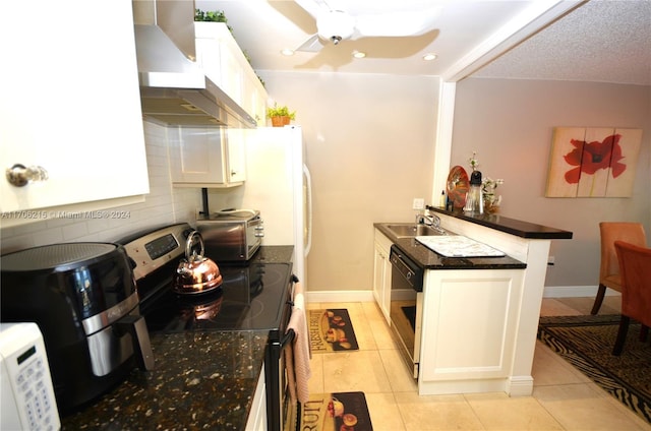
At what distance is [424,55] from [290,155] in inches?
59.2

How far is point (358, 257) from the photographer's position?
3.06 metres

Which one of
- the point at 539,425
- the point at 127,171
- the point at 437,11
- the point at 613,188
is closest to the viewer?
the point at 127,171

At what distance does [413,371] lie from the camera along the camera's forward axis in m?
1.83

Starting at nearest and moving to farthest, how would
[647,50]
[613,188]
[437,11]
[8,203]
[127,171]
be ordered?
[8,203] → [127,171] → [437,11] → [647,50] → [613,188]

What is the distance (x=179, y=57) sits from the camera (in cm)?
86

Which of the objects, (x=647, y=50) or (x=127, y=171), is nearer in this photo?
(x=127, y=171)

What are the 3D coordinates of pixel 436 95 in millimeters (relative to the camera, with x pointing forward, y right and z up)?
(2838, 1198, 1297)

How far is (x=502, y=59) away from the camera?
95.2 inches

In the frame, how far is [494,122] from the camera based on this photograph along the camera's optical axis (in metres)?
2.90

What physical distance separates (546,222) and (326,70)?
304 centimetres

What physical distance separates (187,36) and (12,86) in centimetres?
90

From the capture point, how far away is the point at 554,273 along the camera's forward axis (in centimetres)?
319

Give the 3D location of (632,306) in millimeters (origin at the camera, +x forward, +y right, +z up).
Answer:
(1979, 2301, -683)

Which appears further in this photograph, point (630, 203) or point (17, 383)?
point (630, 203)

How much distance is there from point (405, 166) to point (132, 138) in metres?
2.66

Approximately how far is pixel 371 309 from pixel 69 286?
273 centimetres

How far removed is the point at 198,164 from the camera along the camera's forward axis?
5.28ft

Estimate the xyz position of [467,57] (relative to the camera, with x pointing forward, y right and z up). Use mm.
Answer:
(2295, 1234, 1376)

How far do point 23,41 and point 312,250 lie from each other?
268 centimetres

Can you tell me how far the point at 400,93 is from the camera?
2820 millimetres

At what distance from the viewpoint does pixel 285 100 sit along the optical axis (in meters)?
2.75

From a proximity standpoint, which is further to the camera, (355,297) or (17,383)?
(355,297)
